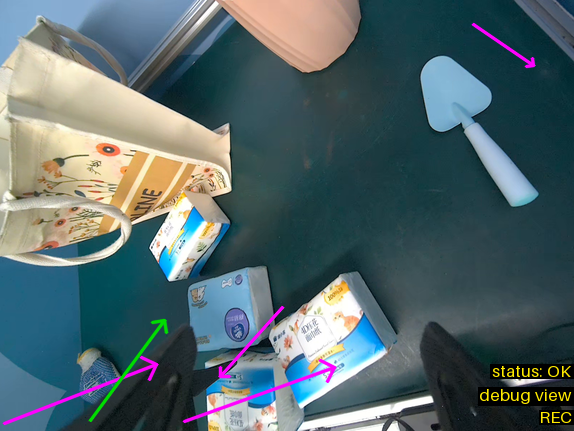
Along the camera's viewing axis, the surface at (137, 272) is 24.4 inches out.
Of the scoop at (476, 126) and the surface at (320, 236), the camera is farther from the surface at (320, 236).
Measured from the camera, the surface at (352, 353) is 10.7 inches away.
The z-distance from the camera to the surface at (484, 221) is 10.8 inches.
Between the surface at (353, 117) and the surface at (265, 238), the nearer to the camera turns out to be the surface at (353, 117).
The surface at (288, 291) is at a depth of 15.9 inches.
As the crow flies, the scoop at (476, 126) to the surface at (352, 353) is 11.4 inches.
